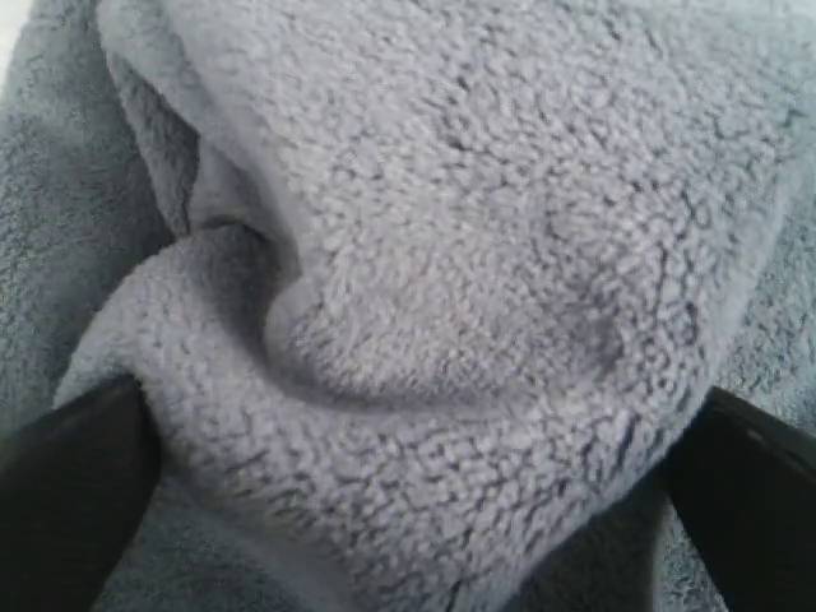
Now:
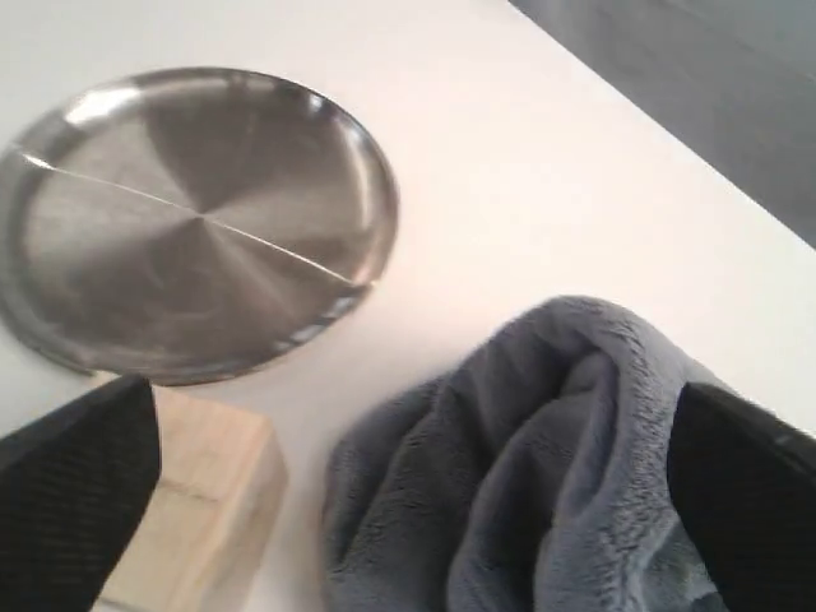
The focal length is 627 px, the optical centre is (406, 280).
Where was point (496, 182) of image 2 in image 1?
out of view
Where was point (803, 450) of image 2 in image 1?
on the gripper
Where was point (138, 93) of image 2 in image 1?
out of view
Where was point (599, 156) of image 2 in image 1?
out of view
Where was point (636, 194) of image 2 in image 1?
out of view
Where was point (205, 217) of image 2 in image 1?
out of view
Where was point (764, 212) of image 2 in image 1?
out of view
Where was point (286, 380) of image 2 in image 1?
out of view
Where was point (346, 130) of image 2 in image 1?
out of view
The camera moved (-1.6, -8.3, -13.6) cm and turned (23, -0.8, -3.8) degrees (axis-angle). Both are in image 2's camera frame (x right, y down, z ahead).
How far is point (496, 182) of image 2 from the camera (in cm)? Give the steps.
Same point in image 1: out of view, so can't triangulate
Depth by eye ~ 46.2 cm
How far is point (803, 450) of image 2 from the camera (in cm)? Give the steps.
Same point in image 1: it moves with the camera, so can't triangulate
Depth by eye ~ 9.0 cm
